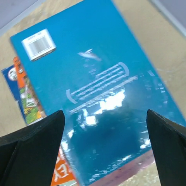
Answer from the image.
**Question:** Could you work out how far sideways the hand has to go to line up with the teal book at <95, 77> in centimetres?
**Answer:** left: 1.2 centimetres

**Question:** Estimate how much forward motion is left before the fingertips come level with the teal book at <95, 77>.
A) 5.8 centimetres
B) 9.5 centimetres
C) 15.7 centimetres
D) 26.0 centimetres
**Answer:** A

